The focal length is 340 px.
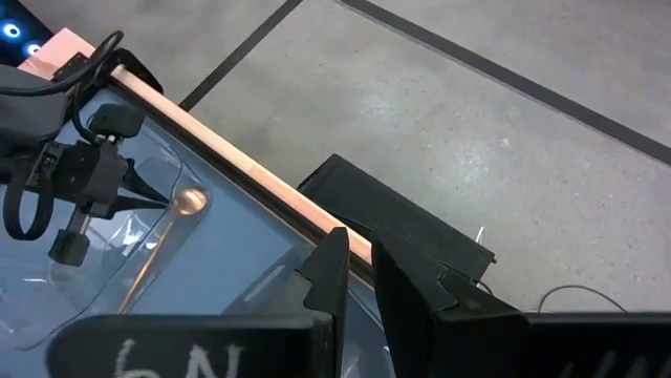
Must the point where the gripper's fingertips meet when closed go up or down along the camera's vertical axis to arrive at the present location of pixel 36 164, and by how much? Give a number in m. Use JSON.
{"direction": "up", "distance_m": 0.040}

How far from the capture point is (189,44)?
1735 millimetres

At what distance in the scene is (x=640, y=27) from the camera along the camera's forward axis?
1488mm

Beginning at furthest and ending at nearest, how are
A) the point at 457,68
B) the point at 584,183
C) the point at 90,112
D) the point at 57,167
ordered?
the point at 457,68, the point at 584,183, the point at 90,112, the point at 57,167

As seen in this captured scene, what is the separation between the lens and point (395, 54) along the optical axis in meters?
1.576

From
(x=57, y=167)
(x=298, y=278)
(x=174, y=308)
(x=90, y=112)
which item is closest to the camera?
(x=298, y=278)

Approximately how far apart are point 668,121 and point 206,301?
1766mm

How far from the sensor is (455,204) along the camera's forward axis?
4.250 feet

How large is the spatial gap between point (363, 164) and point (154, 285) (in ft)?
3.369

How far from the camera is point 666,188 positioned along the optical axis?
4.046 ft

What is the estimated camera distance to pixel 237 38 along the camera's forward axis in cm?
171.3

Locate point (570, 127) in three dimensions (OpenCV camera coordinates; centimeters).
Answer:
(95.4, -23.5, 135.7)

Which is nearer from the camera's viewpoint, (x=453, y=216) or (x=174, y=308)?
(x=174, y=308)

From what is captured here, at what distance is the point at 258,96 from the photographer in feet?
5.145

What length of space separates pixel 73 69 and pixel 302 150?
91.9 centimetres

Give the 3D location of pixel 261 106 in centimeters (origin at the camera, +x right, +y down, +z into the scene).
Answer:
(-32.4, -36.0, 154.4)

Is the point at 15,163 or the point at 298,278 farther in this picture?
the point at 15,163

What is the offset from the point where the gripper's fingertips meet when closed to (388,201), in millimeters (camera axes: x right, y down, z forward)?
(127, 18, 743)

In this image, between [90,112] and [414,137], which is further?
[414,137]

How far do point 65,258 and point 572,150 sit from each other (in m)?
1.570

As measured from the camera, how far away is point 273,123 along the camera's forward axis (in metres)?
1.505

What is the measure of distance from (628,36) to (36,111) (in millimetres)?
2041

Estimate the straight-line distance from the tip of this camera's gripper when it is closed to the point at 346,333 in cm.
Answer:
33.6

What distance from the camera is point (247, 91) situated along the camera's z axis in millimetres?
1582

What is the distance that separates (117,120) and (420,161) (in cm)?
114.9

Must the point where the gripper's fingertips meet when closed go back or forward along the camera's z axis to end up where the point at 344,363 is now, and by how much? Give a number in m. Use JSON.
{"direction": "forward", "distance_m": 0.286}

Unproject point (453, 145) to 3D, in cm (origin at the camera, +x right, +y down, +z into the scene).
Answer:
(48.7, -16.5, 138.3)
